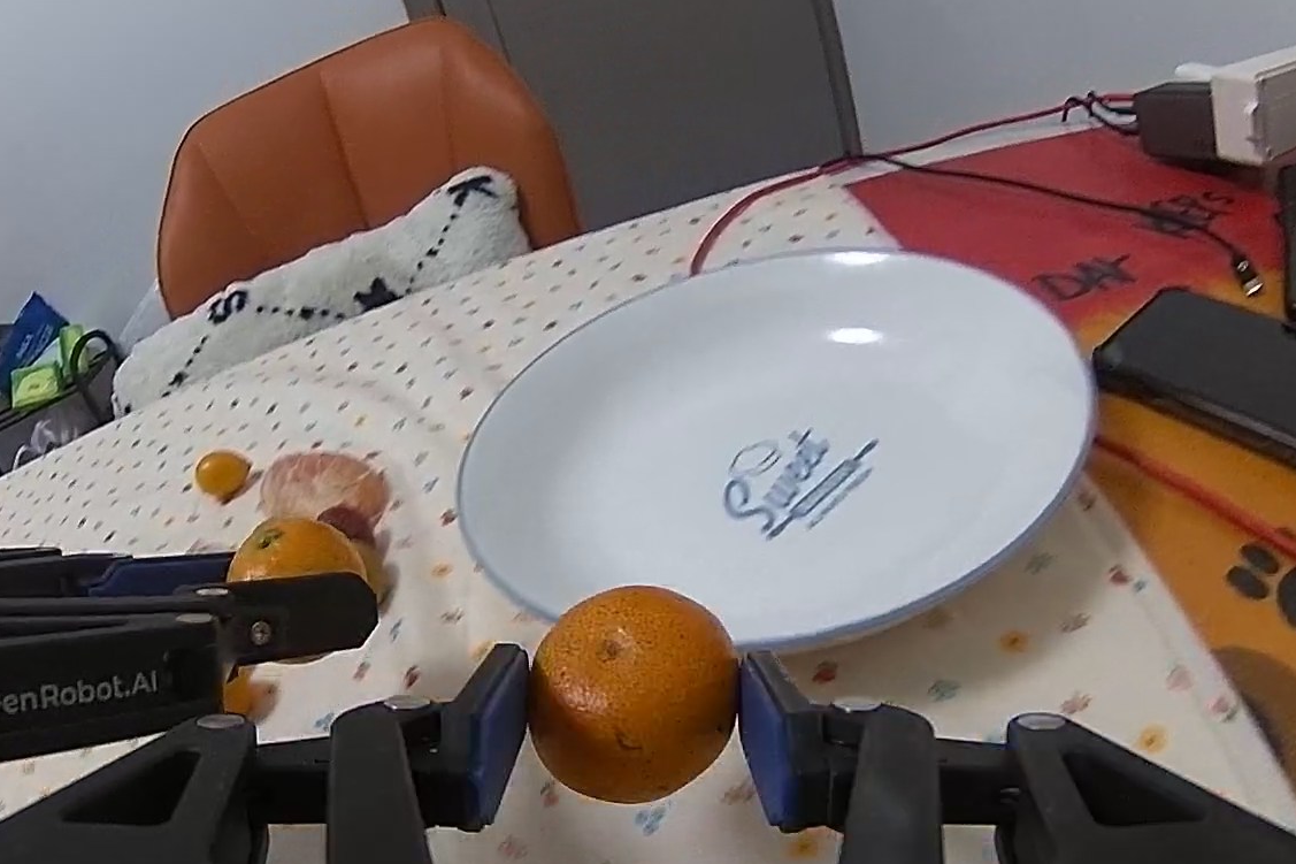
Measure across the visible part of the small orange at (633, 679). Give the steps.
True size ≈ 3.6 cm
Endpoints: (633, 587), (633, 802)
Apparent size = 802 − 587 = 215 px
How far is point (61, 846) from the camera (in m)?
0.055
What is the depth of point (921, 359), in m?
0.304
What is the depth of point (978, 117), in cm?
124.4
